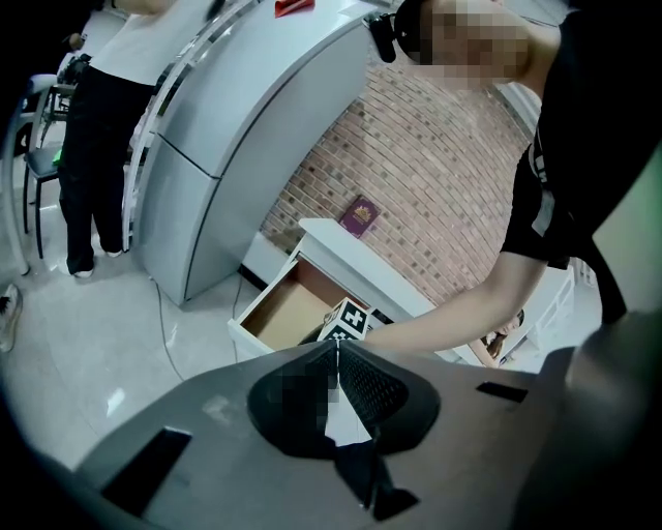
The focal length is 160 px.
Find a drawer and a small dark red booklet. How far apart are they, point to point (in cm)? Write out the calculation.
Drawer: at (293, 306), depth ≈ 51.2 cm
Small dark red booklet: at (362, 214), depth ≈ 89.0 cm
Difference across the image ≈ 53.5 cm
Depth difference = 89.0 - 51.2 = 37.8 cm
Distance = √(difference across the image² + depth difference²) = √(53.5² + 37.8²) = 65.5 cm
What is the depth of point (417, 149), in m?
0.768
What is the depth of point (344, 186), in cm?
89.3
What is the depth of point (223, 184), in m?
0.444
